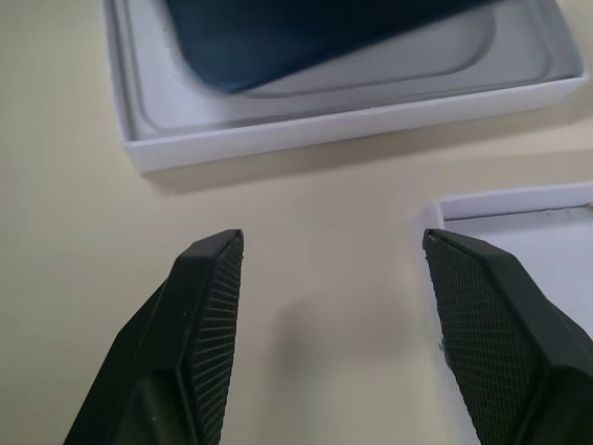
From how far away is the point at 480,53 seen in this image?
0.148 meters

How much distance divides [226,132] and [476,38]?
0.100 m

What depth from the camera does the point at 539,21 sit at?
0.154 m

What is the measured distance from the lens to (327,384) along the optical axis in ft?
0.380

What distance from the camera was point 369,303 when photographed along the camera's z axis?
0.126m

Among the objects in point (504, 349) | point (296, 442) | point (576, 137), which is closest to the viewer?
point (504, 349)

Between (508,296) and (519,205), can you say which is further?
(519,205)

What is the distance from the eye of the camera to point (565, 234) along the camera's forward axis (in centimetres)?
13.8

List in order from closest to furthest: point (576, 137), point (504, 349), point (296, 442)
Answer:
point (504, 349) < point (296, 442) < point (576, 137)

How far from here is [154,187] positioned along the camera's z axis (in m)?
0.133

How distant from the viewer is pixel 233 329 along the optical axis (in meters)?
0.092

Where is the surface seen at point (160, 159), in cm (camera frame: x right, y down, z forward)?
(-4.4, -2.0, 13.2)

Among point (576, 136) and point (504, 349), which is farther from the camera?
point (576, 136)

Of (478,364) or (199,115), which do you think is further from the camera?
(199,115)

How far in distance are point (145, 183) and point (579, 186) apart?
0.470 ft

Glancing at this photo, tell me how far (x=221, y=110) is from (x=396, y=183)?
0.064 m

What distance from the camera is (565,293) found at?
0.131m

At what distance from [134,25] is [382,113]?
0.091 metres

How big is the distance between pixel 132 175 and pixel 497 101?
0.128 meters

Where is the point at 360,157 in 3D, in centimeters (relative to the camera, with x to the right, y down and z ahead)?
(2.2, -2.2, 14.1)

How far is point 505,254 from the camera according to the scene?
0.077m

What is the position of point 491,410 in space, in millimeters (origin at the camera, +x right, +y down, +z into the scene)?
(33, 32, 70)

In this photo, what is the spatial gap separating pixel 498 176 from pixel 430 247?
0.201 feet
